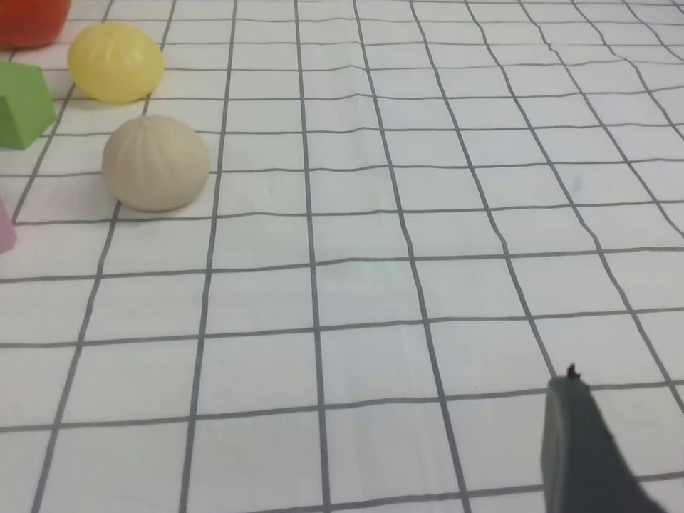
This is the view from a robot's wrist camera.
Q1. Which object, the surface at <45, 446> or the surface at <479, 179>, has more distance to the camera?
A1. the surface at <479, 179>

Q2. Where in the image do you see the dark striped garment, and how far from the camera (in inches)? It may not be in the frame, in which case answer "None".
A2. None

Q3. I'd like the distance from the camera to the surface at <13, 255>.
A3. ~12.4 inches

